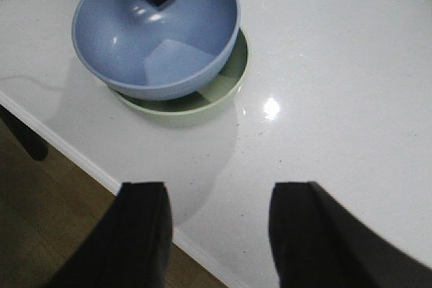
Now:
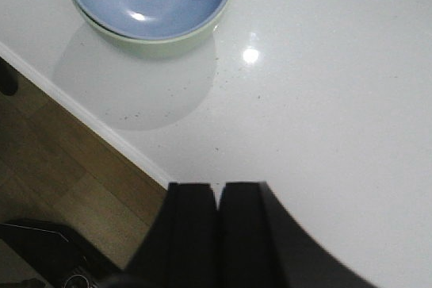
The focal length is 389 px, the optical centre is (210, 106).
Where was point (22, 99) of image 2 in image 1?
[51, 164]
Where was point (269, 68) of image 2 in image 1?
[289, 132]
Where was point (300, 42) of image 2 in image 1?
[317, 105]
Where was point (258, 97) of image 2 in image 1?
[280, 160]
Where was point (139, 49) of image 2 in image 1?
[163, 121]
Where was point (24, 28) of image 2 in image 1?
[59, 106]
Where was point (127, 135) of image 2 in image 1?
hidden
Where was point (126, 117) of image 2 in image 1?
hidden
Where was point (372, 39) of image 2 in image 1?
[389, 98]
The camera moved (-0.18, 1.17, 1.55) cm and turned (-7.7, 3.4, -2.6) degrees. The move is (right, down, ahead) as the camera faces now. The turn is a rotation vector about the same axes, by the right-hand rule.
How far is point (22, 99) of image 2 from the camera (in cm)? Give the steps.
Match in image 1: (51, 164)
Lens distortion: small
With the camera's turn undone = (51, 164) rotated by (7.7, -3.4, 2.6) degrees = (24, 104)
Shift in y = 104 - 99 = 5 px, too small to triangulate
Estimated depth ≈ 117.1 cm
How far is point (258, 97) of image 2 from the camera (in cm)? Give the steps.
Match in image 1: (280, 160)
Lens distortion: small
With the camera's turn undone = (280, 160) rotated by (7.7, -3.4, 2.6) degrees = (255, 110)
Shift in y = 110 - 97 = 13 px
Pixels from centre = 110 - 106 = 4 px
Depth = (focal length × move down - pixels from centre × move ahead) / shift = (389 × 1.17 - 4 × 1.55) / 13 = (455.13 - 6.2) / 13 = 448.93 / 13 = 34.5 cm
